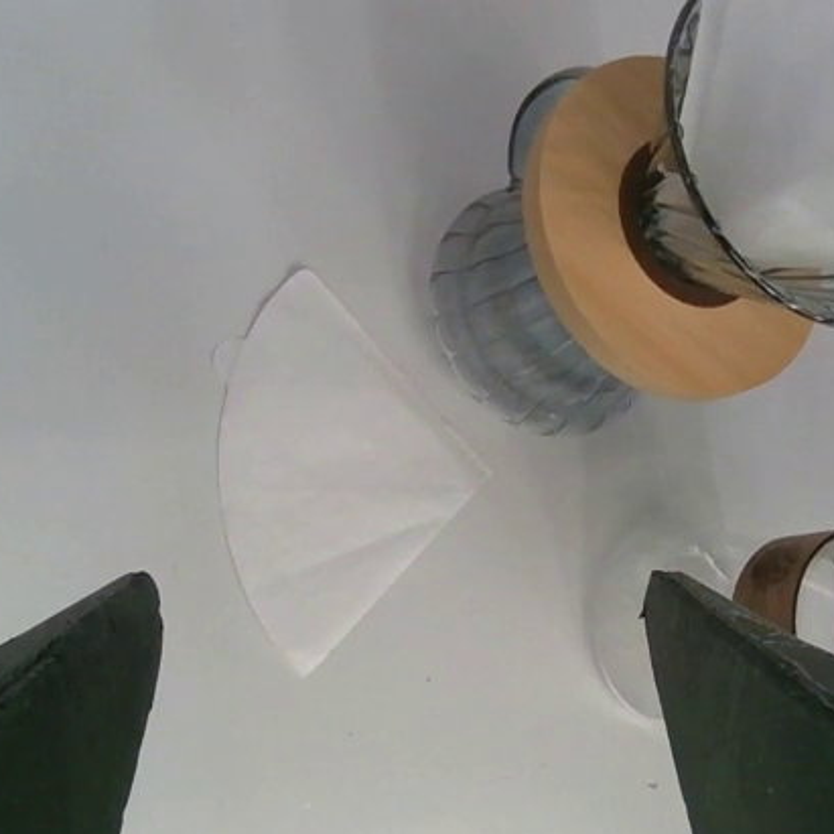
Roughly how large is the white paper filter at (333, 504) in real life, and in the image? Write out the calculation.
Physical size ≈ 10.0 cm
Edge pixels: (229, 386), (398, 577)
Size in pixels = sqrt((398 - 229)^2 + (577 - 386)^2) = 255 px
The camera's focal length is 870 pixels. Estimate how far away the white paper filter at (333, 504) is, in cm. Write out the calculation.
Depth = focal length * physical size / size in pixels = 870 * 10.0 / 255 = 34.1 cm
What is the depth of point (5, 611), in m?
0.290
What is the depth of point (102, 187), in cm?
32.3
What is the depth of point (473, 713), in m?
0.353
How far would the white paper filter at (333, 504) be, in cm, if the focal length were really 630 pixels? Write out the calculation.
Depth = focal length * physical size / size in pixels = 630 * 10.0 / 255 = 24.7 cm
